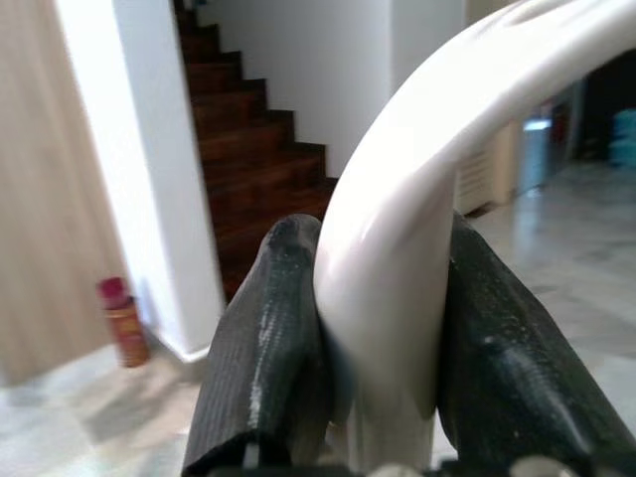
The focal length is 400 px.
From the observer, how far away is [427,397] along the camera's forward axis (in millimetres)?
68

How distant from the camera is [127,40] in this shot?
920 millimetres

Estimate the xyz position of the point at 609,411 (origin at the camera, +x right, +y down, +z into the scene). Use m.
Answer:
(0.060, 0.037, 0.083)

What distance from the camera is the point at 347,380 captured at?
65mm

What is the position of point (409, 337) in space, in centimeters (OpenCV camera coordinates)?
(1.4, 1.6, 6.1)

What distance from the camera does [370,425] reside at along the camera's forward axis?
2.69 inches

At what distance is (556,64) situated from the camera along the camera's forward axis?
80mm

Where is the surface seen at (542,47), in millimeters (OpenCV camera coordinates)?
(44, -37, 80)

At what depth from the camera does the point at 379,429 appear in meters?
0.07

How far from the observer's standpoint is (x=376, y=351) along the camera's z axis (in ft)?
0.20

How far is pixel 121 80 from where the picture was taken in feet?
3.09

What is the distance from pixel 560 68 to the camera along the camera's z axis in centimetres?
8.0
